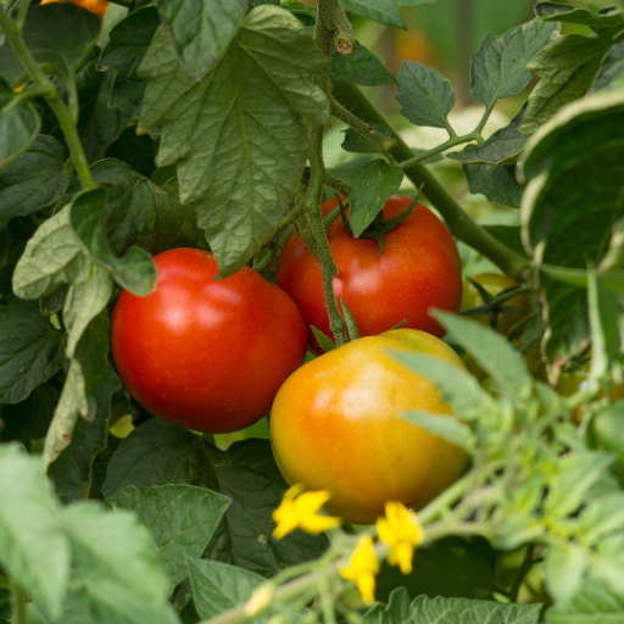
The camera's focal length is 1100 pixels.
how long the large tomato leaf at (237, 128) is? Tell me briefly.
The estimated length of the large tomato leaf at (237, 128) is 9.3 cm.

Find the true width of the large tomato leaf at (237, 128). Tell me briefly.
The estimated width of the large tomato leaf at (237, 128) is 5.8 cm.

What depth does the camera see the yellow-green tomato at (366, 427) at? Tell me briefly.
The camera is separated from the yellow-green tomato at (366, 427) by 37.7 cm.

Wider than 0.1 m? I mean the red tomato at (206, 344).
No.

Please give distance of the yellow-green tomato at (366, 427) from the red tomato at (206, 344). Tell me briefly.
Between the yellow-green tomato at (366, 427) and the red tomato at (206, 344), the distance is 6.9 cm.

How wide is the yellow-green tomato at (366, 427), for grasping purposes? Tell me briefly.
Measured across, the yellow-green tomato at (366, 427) comes to 6.9 cm.

